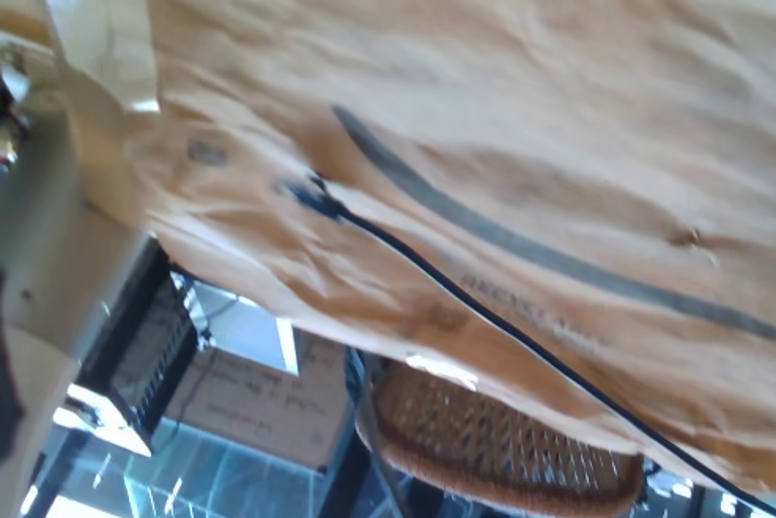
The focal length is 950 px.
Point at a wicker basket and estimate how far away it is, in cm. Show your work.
Pixel: (452, 436)
Endpoints: (375, 408), (632, 506)
Size in pixels = sqrt((632 - 375)^2 + (506 - 408)^2) = 275 px
Physical size ≈ 48.0 cm
Distance from the camera = focal length * physical size / size in pixels = 950 * 48.0 / 275 = 165.8 cm
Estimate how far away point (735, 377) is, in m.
0.509
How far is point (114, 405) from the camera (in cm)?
184.0
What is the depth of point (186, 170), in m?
0.464
